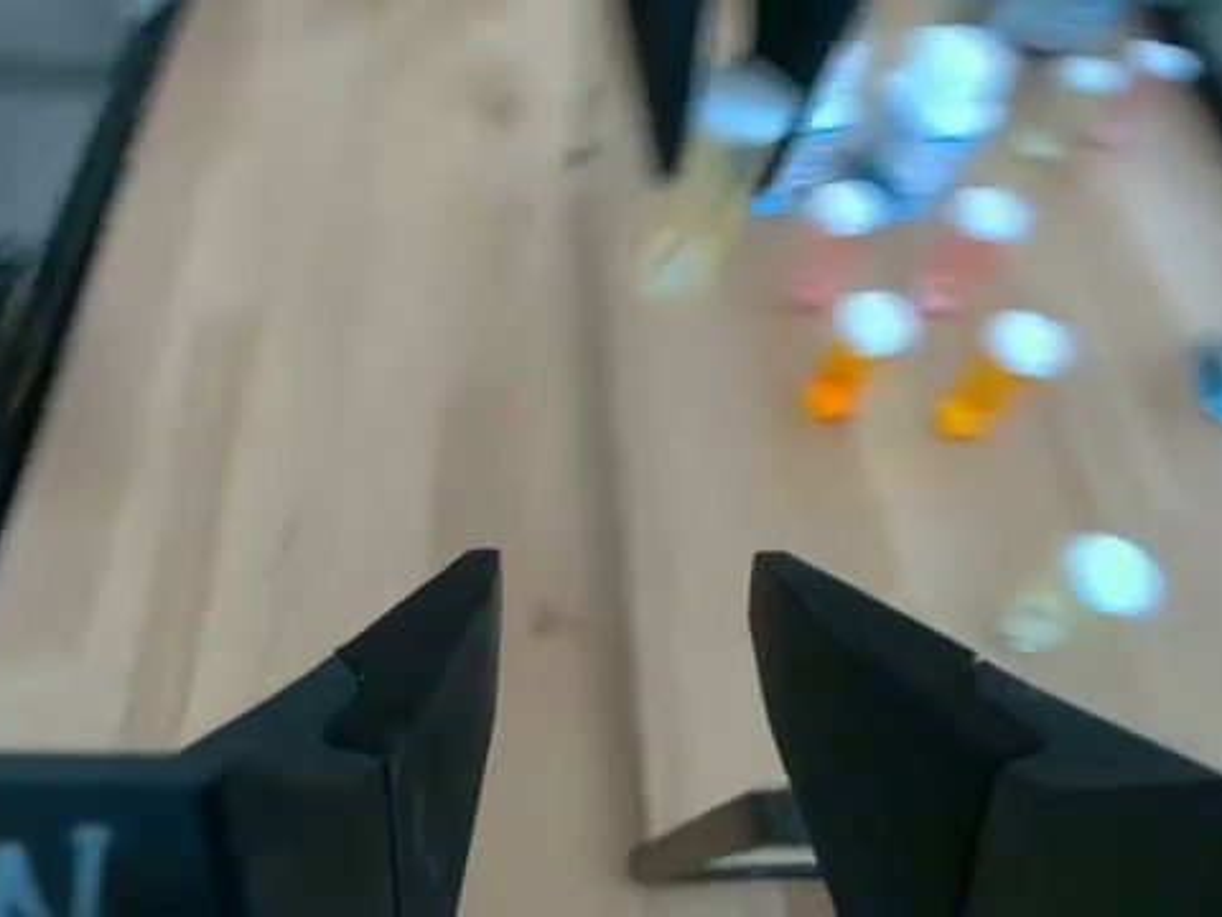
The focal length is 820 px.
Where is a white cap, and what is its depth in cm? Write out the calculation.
Location: (1116, 576)
Edge pixels: (1113, 536), (1113, 615)
Apparent size = 615 - 536 = 79 px
Real size ≈ 2.8 cm
Depth = focal length · real size / apparent size = 820 · 2.8 / 79 = 29.1 cm
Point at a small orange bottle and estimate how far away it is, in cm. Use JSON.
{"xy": [871, 319], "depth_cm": 31.9}
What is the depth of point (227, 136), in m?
0.498
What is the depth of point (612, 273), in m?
0.405
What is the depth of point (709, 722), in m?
0.300
